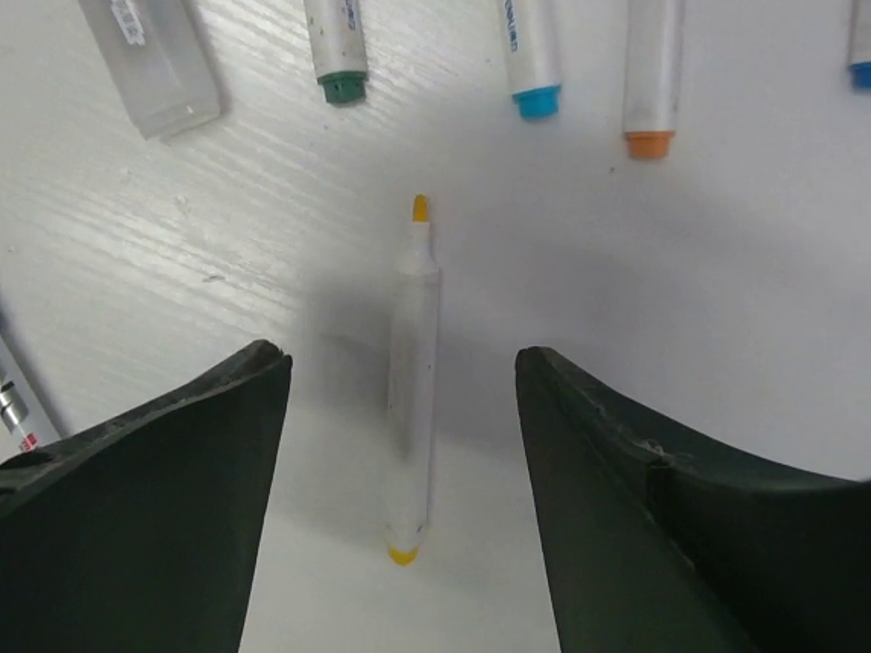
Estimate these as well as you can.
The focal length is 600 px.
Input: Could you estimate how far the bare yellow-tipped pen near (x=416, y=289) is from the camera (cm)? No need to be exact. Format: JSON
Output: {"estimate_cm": 17}
